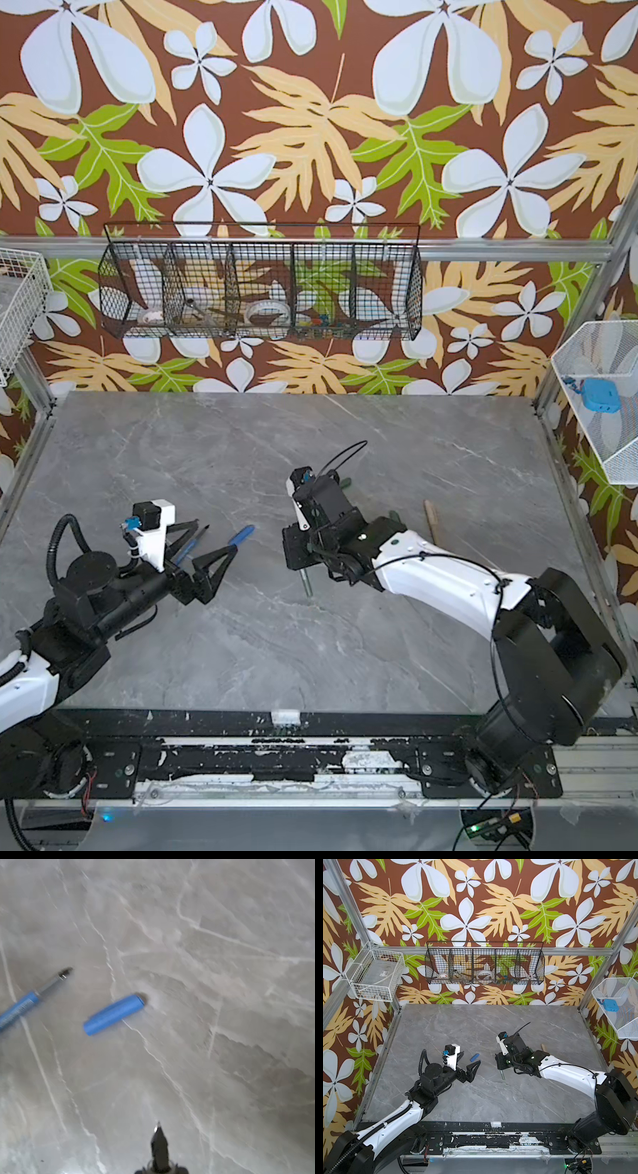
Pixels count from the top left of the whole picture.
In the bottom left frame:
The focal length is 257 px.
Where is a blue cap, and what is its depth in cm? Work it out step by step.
Pixel: (114, 1014)
Opposite edges: (84, 1030), (143, 996)
Span in pixels = √((143 - 84)² + (1030 - 996)²) = 68 px
True span ≈ 6.1 cm
Distance = focal length · true span / span in pixels = 257 · 6.1 / 68 = 23.1 cm
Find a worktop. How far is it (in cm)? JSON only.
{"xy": [263, 1089], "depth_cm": 19.2}
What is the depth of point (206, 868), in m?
0.247
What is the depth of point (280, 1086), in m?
0.190
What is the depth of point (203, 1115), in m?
0.199
